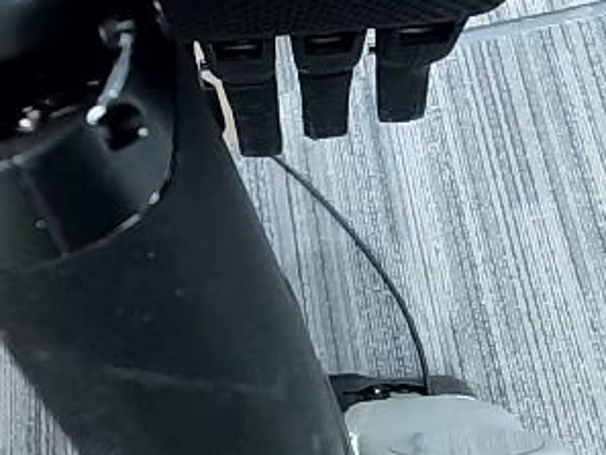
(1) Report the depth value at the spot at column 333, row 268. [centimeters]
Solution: About 61.4 cm.
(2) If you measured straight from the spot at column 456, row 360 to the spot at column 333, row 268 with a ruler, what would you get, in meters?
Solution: About 0.138 m.
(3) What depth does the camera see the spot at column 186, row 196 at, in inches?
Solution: About 2.9 in.
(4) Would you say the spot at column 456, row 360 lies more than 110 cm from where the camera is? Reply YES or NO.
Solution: NO.
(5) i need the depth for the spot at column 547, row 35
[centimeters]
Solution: About 63.8 cm.
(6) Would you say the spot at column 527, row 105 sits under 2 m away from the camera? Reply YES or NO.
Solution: YES.
